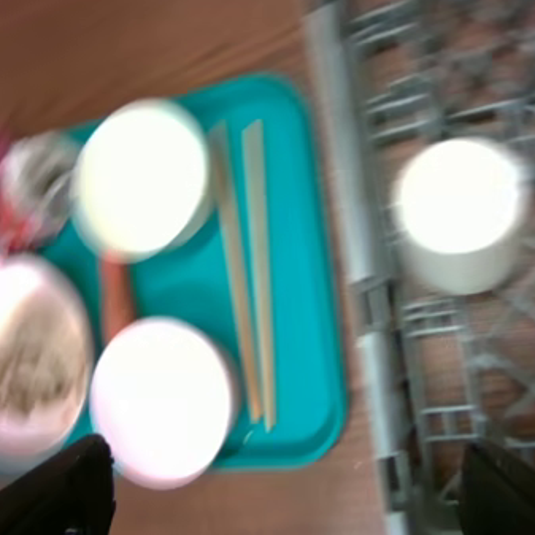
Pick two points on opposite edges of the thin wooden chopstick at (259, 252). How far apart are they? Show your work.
Actual size ≈ 24.4 cm
Edge pixels: (252, 124), (270, 429)
Apparent size = √((270 - 252)² + (429 - 124)²) = 306 px
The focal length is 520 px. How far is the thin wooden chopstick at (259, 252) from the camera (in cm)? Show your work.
Distance from the camera = focal length · actual size / apparent size = 520 · 24.4 / 306 = 41.5 cm
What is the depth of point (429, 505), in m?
0.327
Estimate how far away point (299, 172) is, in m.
0.404
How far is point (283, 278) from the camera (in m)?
0.405
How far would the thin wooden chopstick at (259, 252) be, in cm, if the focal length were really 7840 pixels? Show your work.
Distance from the camera = focal length · actual size / apparent size = 7840 · 24.4 / 306 = 625.2 cm
